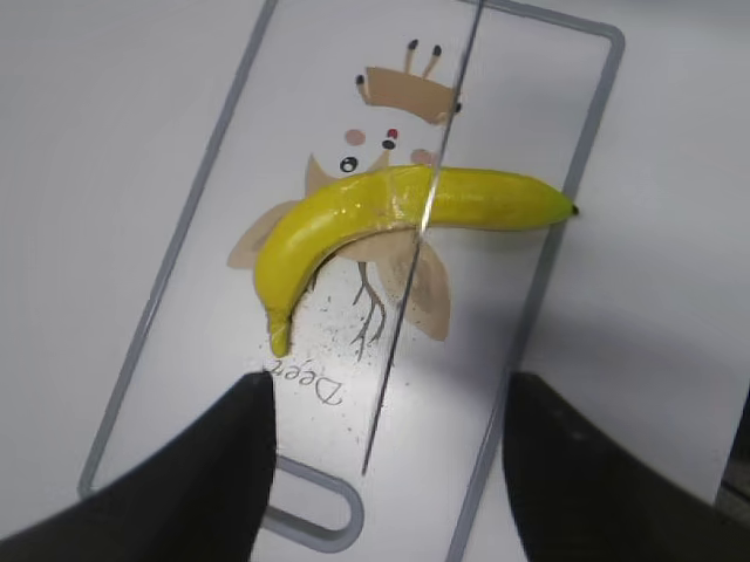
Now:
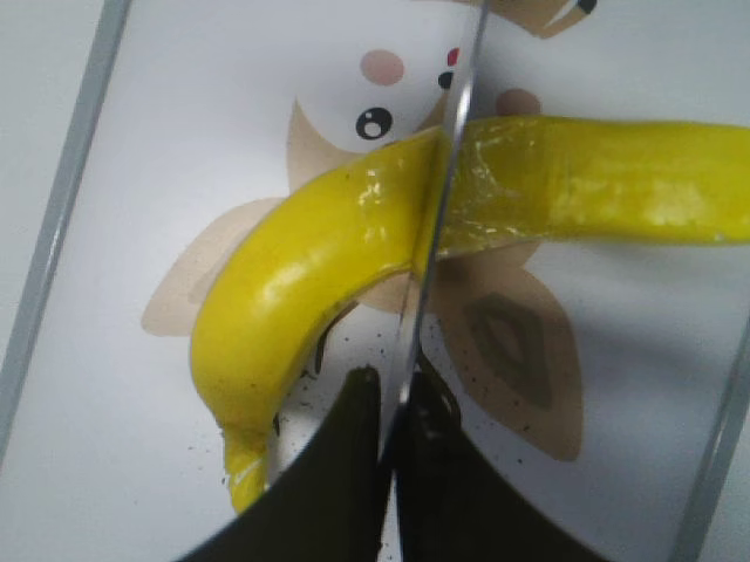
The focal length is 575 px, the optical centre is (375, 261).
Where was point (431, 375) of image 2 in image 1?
[371, 292]
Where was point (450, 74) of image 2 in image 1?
[389, 141]
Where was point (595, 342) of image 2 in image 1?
[458, 279]
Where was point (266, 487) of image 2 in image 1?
[282, 342]
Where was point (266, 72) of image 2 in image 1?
[297, 139]
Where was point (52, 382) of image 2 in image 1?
[181, 289]
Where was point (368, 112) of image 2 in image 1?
[346, 159]
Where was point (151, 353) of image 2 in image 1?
[231, 276]
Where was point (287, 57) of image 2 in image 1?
[308, 133]
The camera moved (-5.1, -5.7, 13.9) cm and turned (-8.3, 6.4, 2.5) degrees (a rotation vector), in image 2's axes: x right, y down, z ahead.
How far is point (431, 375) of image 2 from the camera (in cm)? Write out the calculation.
Same point in image 1: (371, 292)
Lens distortion: small
Corrected for the turn = (371, 292) rotated by (8.3, -6.4, -2.5) degrees = (306, 210)
Shift in y = 210 - 375 = -165 px
Pixels from centre = 210 - 261 = -51 px
Depth = (focal length · move down - pixels from centre · move ahead) / shift = (575 · (-5.7) - (-51) · 13.9) / (-165) = (-3277.5 - (-708.9)) / (-165) = -2568.6 / (-165) = 15.6 cm
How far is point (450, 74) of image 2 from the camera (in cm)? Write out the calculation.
Same point in image 1: (389, 141)
Lens distortion: small
Corrected for the turn = (389, 141) rotated by (8.3, -6.4, -2.5) degrees = (316, 51)
Shift in x = 316 - 450 = -134 px
Pixels from centre = 316 - 375 = -59 px
Depth = (focal length · move right - pixels from centre · move ahead) / shift = (575 · (-5.1) - (-59) · 13.9) / (-134) = (-2932.5 - (-820.1)) / (-134) = -2112.4 / (-134) = 15.8 cm
